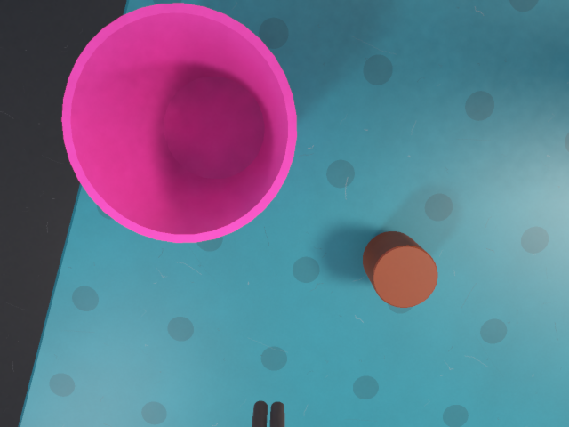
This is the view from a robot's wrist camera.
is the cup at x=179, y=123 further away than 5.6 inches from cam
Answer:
Yes
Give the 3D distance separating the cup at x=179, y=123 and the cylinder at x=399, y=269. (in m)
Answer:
Close to 0.129 metres.
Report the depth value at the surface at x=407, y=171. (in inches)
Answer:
Roughly 9.3 inches.
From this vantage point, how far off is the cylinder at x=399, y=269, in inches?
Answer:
It's roughly 8.4 inches from the lens.
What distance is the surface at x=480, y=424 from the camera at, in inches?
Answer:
It's about 10.3 inches away.
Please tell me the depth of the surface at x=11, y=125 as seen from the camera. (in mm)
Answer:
916 millimetres, roughly.
